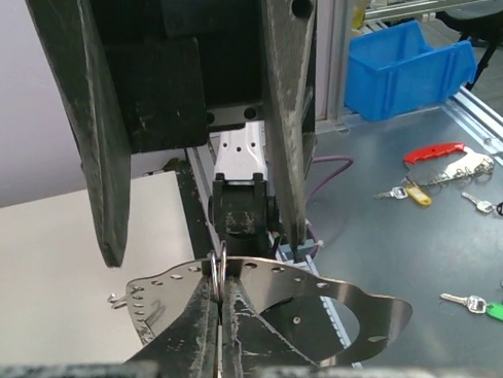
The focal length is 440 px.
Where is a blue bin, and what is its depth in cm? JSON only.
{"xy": [406, 75], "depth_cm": 79.7}
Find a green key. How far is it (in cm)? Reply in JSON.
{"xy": [500, 311], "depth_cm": 54.3}
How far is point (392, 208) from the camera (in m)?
0.69
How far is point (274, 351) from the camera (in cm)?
8.4
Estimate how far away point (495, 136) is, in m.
0.79
